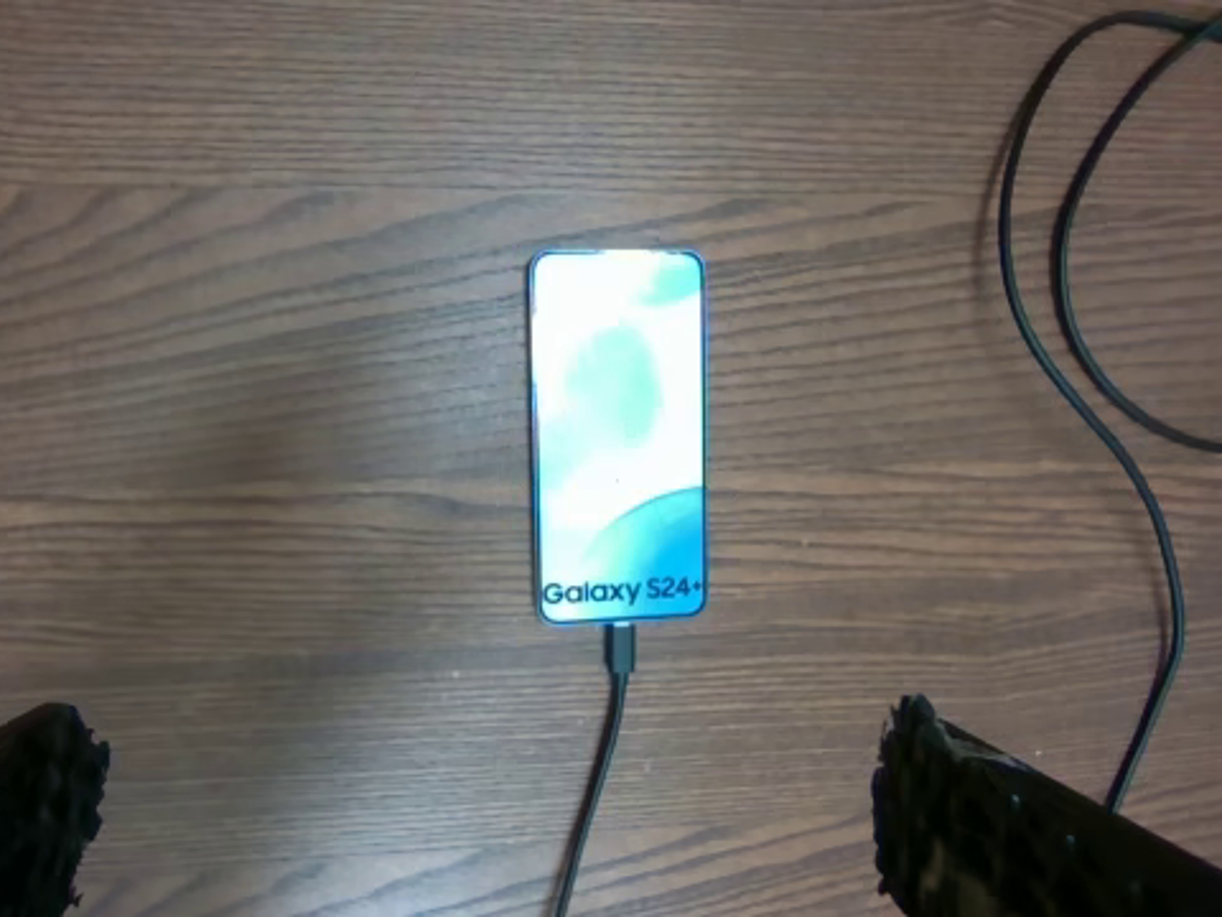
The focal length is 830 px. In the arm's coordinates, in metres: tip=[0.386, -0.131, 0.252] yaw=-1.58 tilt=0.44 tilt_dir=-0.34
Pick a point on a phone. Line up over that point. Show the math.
Phone: at (617, 301)
Where the gripper would land: (404, 516)
Error right in the picture ≈ 0.088 m
Error up in the picture ≈ 0.091 m
Picture right, in the arm's axes = (cos(yaw), sin(yaw)) = (cos(-1.58), sin(-1.58)) = (-0.009, -1.000)
Picture up, in the arm's axes = (-sin(yaw), cos(yaw)) = (1.000, -0.009)
Move = error right × picture right + error up × picture up = 0.088 × (-0.009, -1.000) + 0.091 × (1.000, -0.009) = (0.090, -0.089) m
Target = tip + move = (0.386, -0.131) + (0.090, -0.089) = (0.476, -0.220) m
Distance to move = √(0.090² + (-0.089)²) = 0.127 m
Already lined up (within 0.02 m)? 0.127 ≥ 0.02, so no
